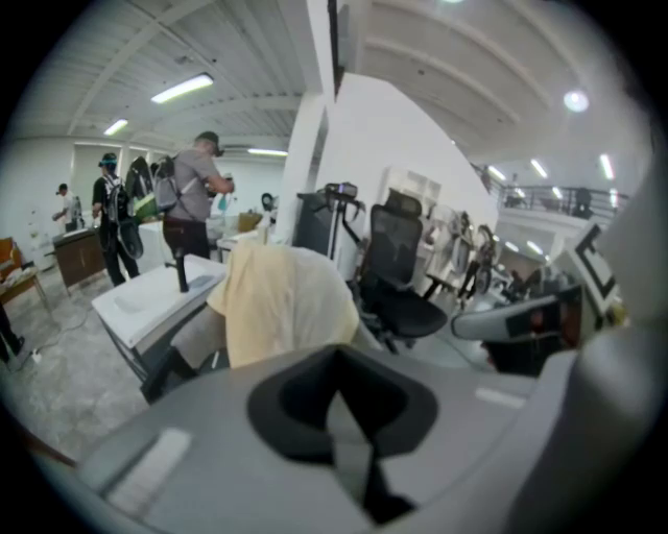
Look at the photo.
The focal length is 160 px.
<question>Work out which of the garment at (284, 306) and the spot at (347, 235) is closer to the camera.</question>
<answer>The garment at (284, 306)</answer>
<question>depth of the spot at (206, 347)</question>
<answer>0.29 metres</answer>
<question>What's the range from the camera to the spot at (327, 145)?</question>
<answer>2.26 metres</answer>
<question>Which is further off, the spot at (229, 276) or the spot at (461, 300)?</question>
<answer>The spot at (461, 300)</answer>
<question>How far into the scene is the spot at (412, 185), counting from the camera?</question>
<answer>2.37 metres</answer>
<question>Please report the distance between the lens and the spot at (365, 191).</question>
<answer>2.52 metres</answer>
